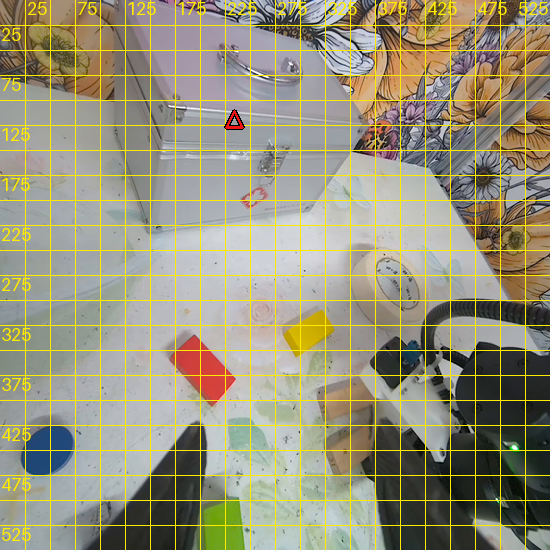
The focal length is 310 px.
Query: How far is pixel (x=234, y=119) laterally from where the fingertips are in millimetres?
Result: left by 48 mm
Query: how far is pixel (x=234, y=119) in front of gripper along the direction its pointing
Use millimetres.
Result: 246 mm
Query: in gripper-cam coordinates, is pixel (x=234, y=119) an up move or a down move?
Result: up
